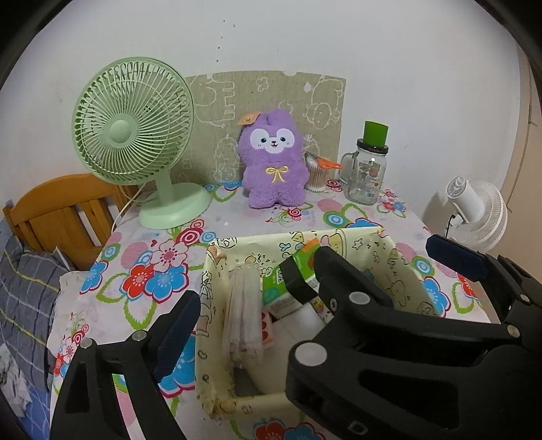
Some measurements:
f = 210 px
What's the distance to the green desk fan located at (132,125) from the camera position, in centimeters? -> 20.8 centimeters
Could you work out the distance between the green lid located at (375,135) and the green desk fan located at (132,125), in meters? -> 0.429 meters
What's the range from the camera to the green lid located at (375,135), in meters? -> 0.350 meters
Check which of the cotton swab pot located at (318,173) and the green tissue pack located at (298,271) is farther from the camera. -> The cotton swab pot
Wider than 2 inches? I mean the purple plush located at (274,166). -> Yes
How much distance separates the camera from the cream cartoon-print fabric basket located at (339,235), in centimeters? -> 21.4 centimeters
